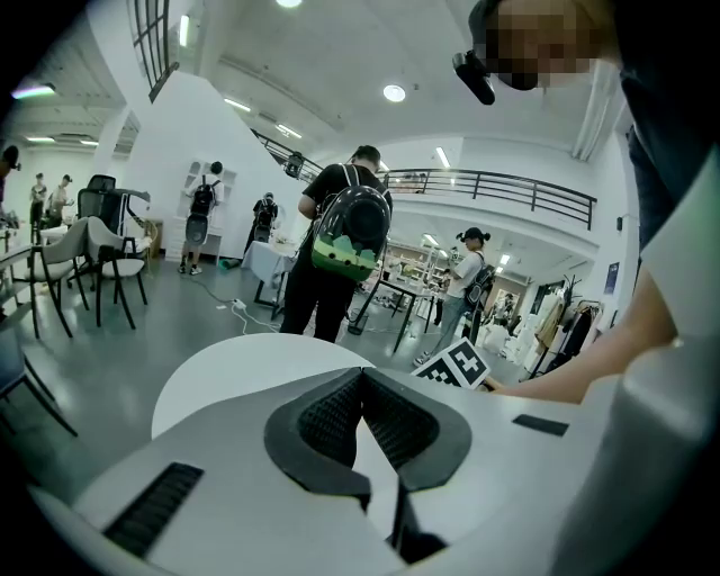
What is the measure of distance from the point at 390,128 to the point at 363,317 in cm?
675.6

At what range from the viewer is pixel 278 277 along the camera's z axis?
5.035 feet

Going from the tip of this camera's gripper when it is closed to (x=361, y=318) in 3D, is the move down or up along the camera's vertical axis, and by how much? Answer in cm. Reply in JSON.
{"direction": "down", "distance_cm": 44.4}

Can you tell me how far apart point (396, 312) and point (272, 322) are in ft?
9.771

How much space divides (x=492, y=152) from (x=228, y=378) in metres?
6.046

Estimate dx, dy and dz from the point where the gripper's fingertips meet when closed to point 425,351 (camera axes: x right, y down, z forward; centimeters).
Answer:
(99.6, 97.1, 230.2)

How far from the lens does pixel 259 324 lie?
1.662 m

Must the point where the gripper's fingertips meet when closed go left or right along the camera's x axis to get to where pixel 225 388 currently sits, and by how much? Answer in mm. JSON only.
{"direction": "left", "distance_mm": 266}

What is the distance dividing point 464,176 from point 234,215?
19.174 ft

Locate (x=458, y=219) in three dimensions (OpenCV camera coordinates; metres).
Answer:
(2.390, -1.573, 3.669)

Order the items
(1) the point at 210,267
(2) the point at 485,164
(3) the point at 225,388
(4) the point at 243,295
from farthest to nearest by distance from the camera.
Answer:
1. (2) the point at 485,164
2. (1) the point at 210,267
3. (4) the point at 243,295
4. (3) the point at 225,388

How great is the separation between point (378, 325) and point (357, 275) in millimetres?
2276

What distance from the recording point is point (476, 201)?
3219 mm

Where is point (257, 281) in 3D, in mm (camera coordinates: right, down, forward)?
(-1914, -51, 2901)

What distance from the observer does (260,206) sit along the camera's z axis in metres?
3.092

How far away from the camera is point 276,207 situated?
10.902 ft

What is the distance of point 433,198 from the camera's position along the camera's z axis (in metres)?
3.873

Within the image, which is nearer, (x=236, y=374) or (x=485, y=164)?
(x=236, y=374)

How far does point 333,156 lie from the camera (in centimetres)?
774.9

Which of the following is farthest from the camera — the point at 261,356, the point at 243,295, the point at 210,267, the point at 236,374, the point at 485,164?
the point at 485,164

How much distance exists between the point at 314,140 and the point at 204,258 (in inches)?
303.13

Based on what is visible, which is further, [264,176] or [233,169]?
[264,176]

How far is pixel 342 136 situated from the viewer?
6210mm

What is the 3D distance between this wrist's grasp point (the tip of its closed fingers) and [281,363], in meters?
0.368

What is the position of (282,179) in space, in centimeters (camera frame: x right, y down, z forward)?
(-204.9, -280.6, 390.5)

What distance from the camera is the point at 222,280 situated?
236.4 cm

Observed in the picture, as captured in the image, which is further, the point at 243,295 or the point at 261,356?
the point at 243,295
